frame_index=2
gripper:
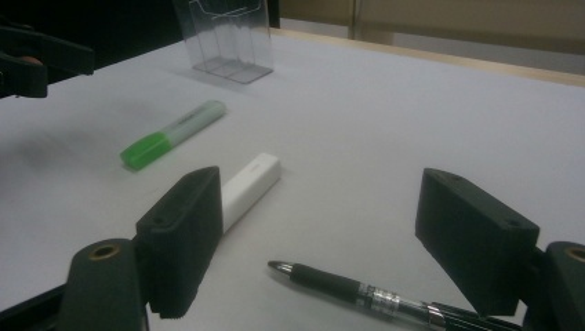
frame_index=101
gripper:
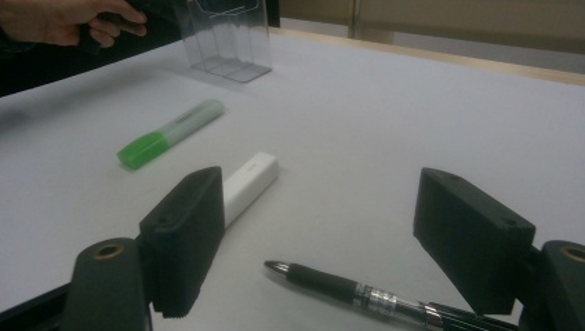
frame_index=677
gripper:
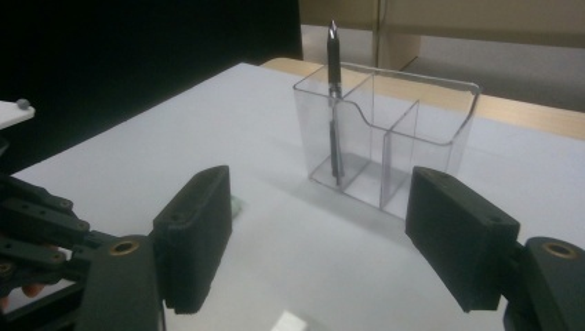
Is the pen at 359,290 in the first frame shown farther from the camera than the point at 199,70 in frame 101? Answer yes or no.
No
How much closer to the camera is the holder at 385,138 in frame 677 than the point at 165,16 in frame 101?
21.6 centimetres
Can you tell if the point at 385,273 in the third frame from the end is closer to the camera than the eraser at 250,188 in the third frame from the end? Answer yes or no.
Yes
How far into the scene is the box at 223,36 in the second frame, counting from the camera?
38.1 centimetres
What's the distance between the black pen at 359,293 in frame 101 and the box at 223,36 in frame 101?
34.4 centimetres
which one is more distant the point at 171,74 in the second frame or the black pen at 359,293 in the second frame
The point at 171,74 in the second frame
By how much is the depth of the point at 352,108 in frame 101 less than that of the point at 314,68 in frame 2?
10.1 centimetres
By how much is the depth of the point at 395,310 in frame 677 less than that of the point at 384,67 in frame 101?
21.6 centimetres
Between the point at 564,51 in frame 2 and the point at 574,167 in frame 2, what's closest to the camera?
The point at 574,167 in frame 2
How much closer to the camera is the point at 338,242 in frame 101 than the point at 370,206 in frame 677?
7.5 centimetres
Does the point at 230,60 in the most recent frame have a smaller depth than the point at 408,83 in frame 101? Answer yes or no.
No
